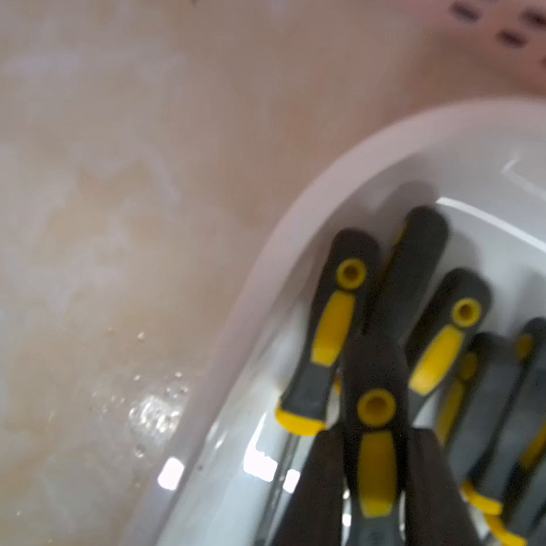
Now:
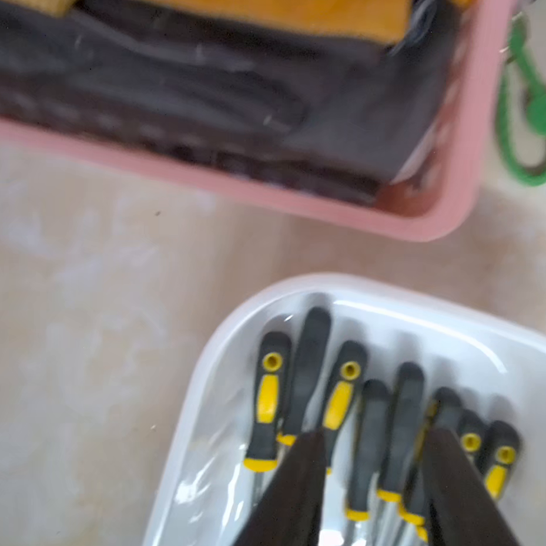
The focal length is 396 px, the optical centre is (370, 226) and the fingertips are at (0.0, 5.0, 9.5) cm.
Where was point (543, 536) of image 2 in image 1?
out of view
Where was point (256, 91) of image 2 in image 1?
out of view
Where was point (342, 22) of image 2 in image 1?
out of view
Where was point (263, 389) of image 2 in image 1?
[328, 313]
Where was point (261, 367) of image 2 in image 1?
[331, 279]
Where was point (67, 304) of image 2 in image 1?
[25, 116]
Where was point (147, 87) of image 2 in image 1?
out of view
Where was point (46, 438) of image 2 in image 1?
out of view
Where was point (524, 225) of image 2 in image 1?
out of view
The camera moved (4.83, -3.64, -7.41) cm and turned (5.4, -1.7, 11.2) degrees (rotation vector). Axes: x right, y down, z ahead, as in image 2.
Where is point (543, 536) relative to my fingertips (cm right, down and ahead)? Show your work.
In image 1: out of view, so can't triangulate
Depth by eye ≈ 17.6 cm
Right of the camera ≈ 7.7 cm
Down from the camera ≈ 12.9 cm
Offset = (right, down, depth) − fingertips = (7.7, 12.9, 17.6) − (0.0, 5.0, 9.5) = (7.7, 7.9, 8.1) cm
Is that point where the fingertips would close? no
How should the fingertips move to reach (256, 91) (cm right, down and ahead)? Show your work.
In image 1: out of view, so can't triangulate
Depth by eye ≈ 13.5 cm
Right of the camera ≈ -3.9 cm
Down from the camera ≈ -4.3 cm
Offset = (right, down, depth) − fingertips = (-3.9, -4.3, 13.5) − (0.0, 5.0, 9.5) = (-3.9, -9.3, 4.0) cm
Is that point where the fingertips would close? no
